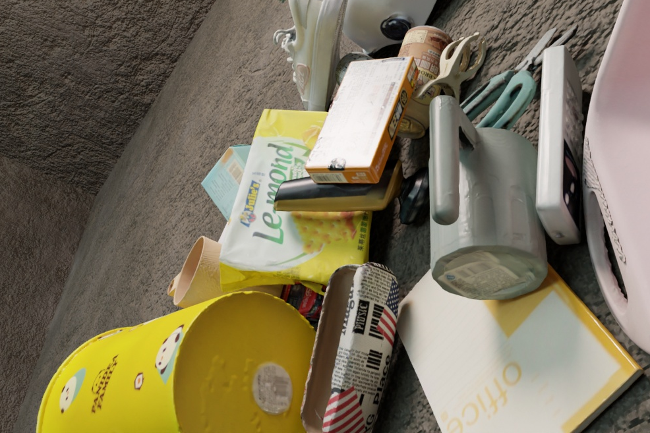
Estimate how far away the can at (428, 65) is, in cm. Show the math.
Endpoints: (429, 25), (409, 138)
Real span ≈ 12.8 cm
Apparent span = √((429 - 409)² + (138 - 25)²) = 115 px
Focal length ≈ 600 px
Distance = focal length · real span / apparent span = 600 · 12.8 / 115 = 66.8 cm
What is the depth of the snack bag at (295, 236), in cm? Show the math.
Endpoints: (315, 112), (315, 291)
Real span ≈ 20.5 cm
Apparent span = 291 - 112 = 179 px
Distance = focal length · real span / apparent span = 600 · 20.5 / 179 = 68.7 cm
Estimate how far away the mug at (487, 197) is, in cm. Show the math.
Endpoints: (450, 95), (454, 294)
Real span ≈ 14.4 cm
Apparent span = √((454 - 450)² + (294 - 95)²) = 199 px
Distance = focal length · real span / apparent span = 600 · 14.4 / 199 = 43.4 cm
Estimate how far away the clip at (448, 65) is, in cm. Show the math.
Endpoints: (413, 98), (480, 33)
Real span ≈ 9.8 cm
Apparent span = √((480 - 413)² + (98 - 33)²) = 93 px
Distance = focal length · real span / apparent span = 600 · 9.8 / 93 = 63.2 cm
